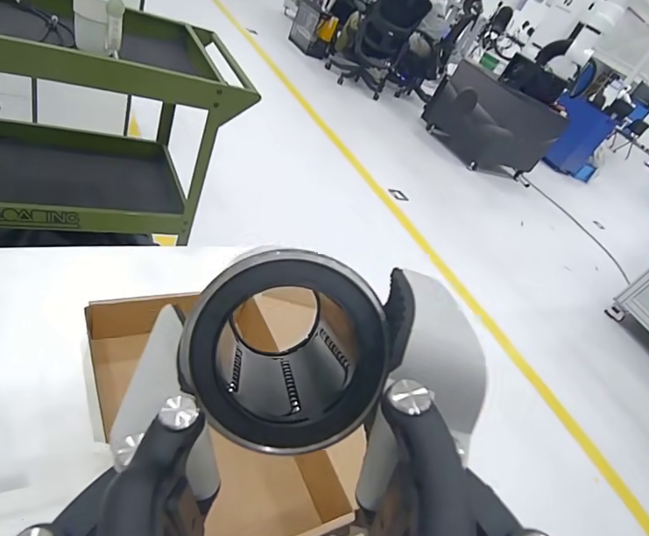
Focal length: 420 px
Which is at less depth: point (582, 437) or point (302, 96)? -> point (582, 437)
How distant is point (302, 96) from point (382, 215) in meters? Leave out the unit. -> 1.52
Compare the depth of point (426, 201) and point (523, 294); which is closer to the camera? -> point (523, 294)
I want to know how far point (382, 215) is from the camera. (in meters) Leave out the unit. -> 2.45
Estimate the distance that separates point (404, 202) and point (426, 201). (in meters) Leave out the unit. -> 0.25
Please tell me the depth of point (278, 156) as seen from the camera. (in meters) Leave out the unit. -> 2.45
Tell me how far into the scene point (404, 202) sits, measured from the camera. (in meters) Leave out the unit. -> 2.71
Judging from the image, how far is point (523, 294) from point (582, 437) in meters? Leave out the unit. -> 0.93
